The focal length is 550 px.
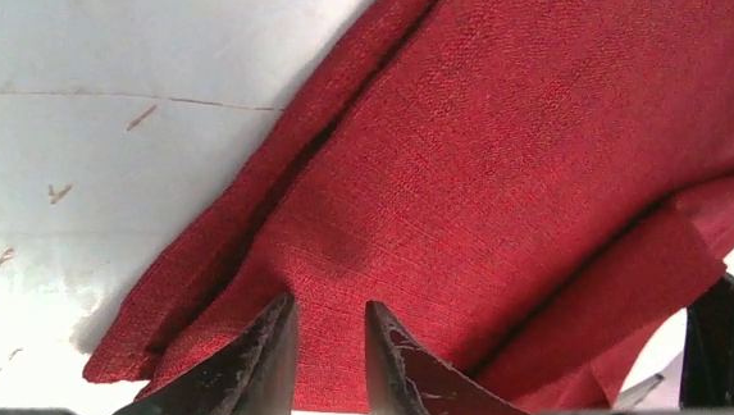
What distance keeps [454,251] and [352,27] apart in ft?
0.312

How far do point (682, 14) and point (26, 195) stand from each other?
18.1cm

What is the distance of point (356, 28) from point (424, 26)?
15 mm

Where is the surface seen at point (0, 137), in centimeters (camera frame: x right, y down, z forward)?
(-5.6, -1.1, 8.0)

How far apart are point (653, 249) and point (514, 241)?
11.2 centimetres

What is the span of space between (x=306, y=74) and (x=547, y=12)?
6.4 cm

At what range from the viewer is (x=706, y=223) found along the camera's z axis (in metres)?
0.331

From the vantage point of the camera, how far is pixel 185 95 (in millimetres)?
95

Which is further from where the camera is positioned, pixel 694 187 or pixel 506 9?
pixel 694 187

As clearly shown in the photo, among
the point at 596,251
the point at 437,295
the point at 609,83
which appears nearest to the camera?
the point at 609,83

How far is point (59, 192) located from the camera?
0.298 ft

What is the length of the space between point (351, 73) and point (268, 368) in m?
0.060

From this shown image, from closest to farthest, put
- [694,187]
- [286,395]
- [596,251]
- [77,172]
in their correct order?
[77,172] < [286,395] < [596,251] < [694,187]

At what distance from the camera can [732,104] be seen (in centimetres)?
24.2

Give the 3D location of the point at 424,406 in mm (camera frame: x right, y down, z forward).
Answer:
(8, 28, 76)

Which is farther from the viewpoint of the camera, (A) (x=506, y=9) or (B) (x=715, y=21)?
(B) (x=715, y=21)

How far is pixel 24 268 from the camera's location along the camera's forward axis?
0.095 metres

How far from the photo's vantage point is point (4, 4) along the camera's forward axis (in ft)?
0.233

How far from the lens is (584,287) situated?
10.86 inches

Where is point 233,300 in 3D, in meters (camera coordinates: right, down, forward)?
(-0.032, 0.022, 0.128)

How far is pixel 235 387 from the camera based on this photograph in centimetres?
8.3

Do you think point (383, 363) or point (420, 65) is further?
point (420, 65)

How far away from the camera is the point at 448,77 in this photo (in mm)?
128
